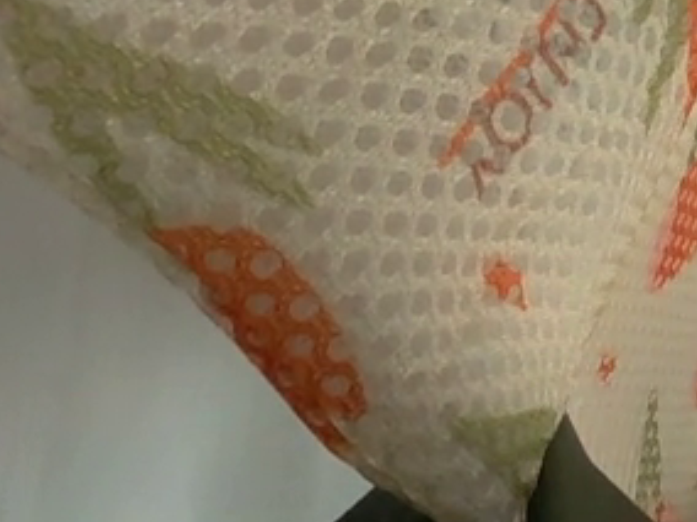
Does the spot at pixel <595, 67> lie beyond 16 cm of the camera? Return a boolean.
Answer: false
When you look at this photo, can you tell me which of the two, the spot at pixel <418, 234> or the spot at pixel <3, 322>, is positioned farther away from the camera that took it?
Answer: The more distant is the spot at pixel <3, 322>.
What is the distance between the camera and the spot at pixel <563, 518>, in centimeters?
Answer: 8.8 cm.
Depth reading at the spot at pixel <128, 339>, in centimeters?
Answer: Its depth is about 21.3 cm.
